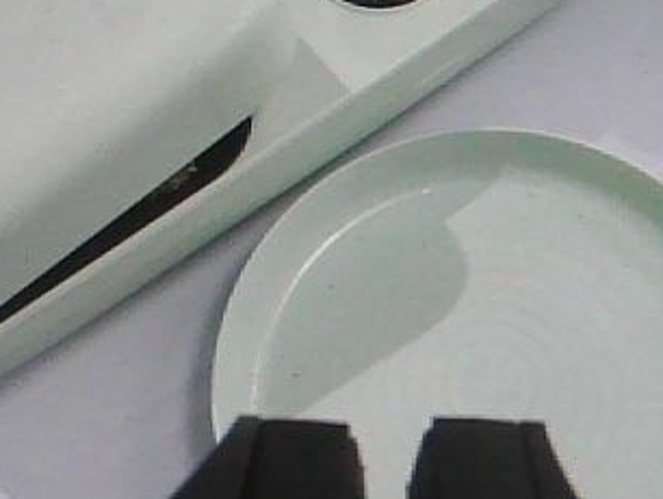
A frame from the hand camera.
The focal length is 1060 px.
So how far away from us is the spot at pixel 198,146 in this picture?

321 millimetres

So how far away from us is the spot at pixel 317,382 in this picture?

365 millimetres

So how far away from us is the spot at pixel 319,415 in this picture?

362 millimetres

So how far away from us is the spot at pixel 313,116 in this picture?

351 millimetres

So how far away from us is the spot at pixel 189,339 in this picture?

383 millimetres

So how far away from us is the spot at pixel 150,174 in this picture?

317 millimetres

